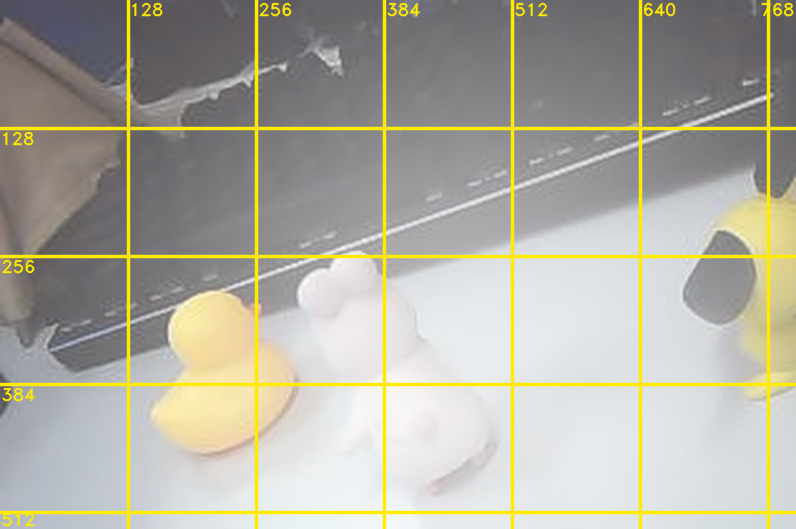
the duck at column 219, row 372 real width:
45 mm
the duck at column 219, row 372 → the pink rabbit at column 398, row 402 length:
94 mm
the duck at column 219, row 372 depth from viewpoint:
376 mm
